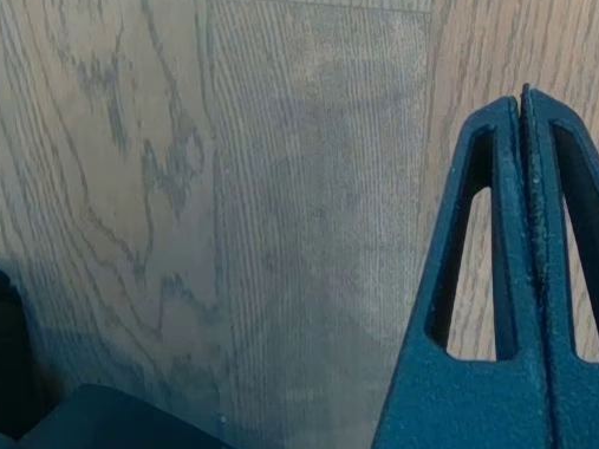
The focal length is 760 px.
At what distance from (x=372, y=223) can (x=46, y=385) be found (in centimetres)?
27.1

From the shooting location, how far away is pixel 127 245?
52.4cm

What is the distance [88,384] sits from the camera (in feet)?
1.897

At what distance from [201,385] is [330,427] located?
3.71 inches

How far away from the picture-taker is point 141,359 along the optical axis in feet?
1.853

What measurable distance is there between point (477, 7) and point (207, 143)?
183 mm

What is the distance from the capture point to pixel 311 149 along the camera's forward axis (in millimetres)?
465

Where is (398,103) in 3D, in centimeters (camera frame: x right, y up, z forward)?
(5.8, 7.1, 43.9)

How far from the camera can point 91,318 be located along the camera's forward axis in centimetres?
55.7

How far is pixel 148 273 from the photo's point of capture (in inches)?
20.92

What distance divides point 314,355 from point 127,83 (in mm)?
214

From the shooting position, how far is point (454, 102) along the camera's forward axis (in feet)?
1.416

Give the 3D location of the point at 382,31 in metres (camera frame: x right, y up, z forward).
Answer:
(0.046, 0.110, 0.422)

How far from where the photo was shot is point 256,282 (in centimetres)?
51.7

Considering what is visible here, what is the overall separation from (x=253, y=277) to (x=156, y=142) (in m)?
0.106

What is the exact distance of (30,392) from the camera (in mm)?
581

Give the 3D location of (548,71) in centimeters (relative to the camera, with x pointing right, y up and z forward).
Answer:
(14.1, 8.8, 41.2)

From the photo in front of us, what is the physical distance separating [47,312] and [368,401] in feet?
0.735
